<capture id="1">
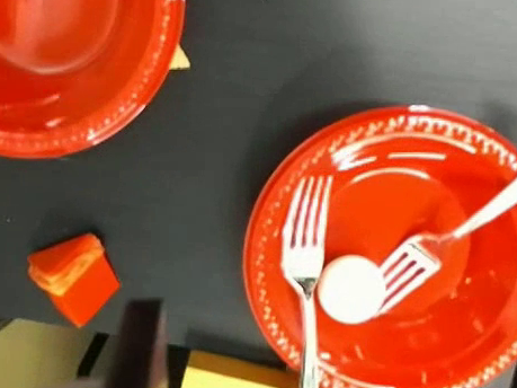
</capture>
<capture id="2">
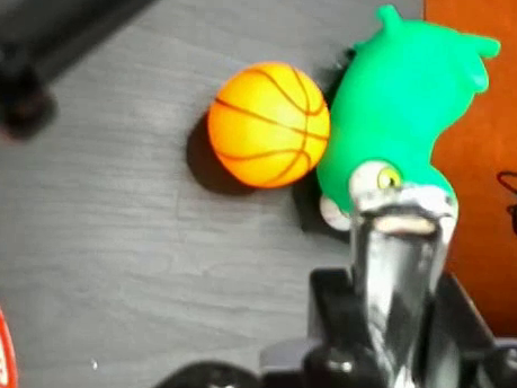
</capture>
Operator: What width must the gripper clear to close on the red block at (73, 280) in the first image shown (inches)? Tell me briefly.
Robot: roughly 1.8 inches
